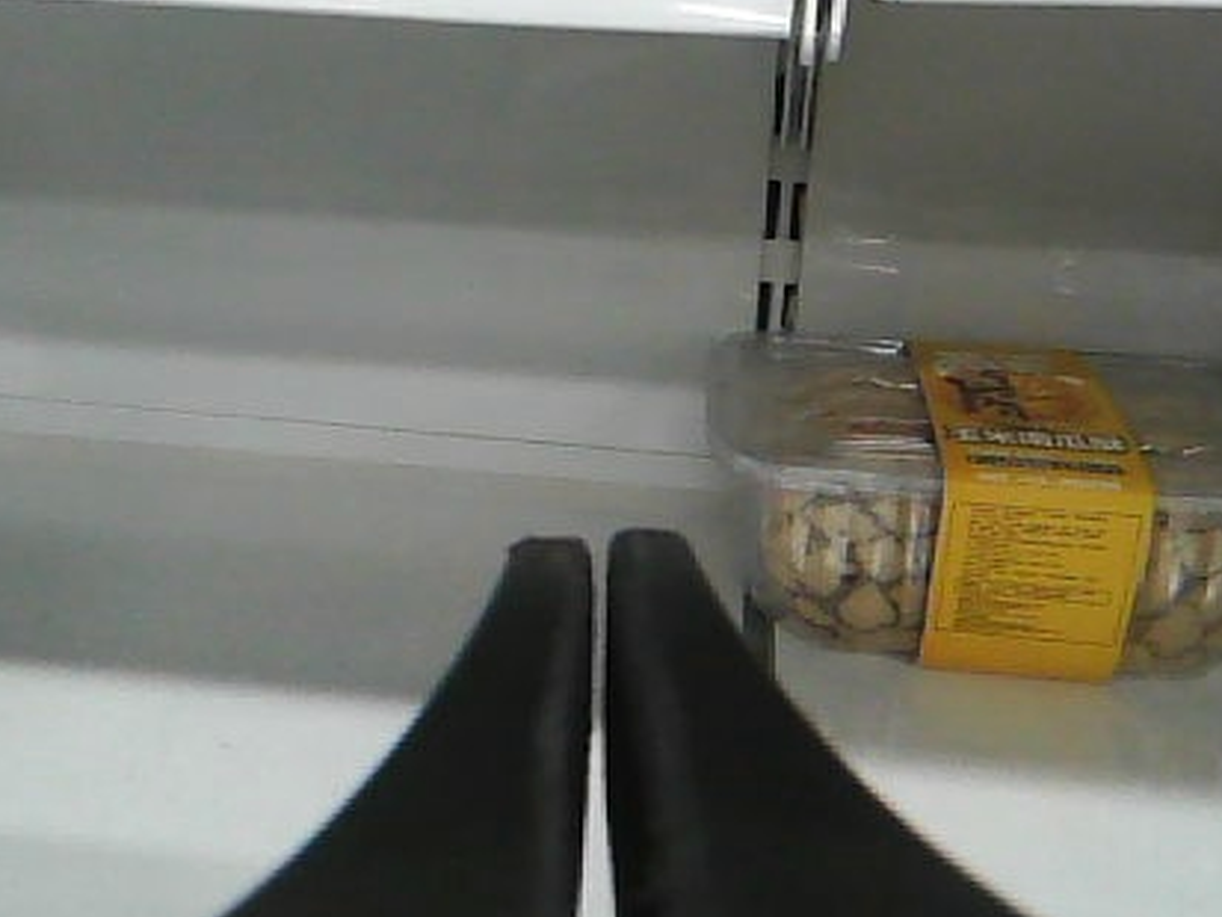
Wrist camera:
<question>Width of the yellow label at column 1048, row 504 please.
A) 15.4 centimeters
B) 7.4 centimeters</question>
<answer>B</answer>
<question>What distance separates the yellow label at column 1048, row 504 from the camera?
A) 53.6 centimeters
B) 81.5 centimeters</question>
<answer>A</answer>
